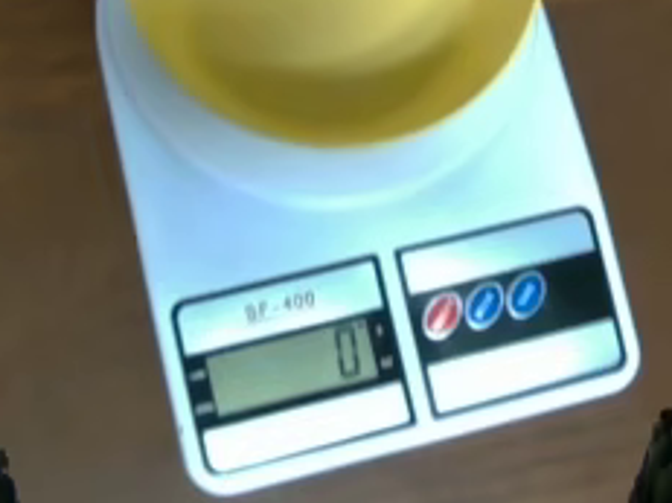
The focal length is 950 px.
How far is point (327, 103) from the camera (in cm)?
29.3
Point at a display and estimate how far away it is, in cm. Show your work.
Pixel: (306, 361)
Endpoints: (213, 387), (371, 346)
Apparent span = sqrt((371 - 213)^2 + (387 - 346)^2) = 163 px
Real span: about 5.1 cm
Distance from the camera = focal length * real span / apparent span = 950 * 5.1 / 163 = 29.7 cm
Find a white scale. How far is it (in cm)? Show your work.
Pixel: (391, 312)
Endpoints: (138, 229), (581, 130)
Apparent span = sqrt((581 - 138)^2 + (229 - 130)^2) = 454 px
Real span: about 15.1 cm
Distance from the camera = focal length * real span / apparent span = 950 * 15.1 / 454 = 31.6 cm
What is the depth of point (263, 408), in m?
0.297
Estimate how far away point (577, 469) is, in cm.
31.8
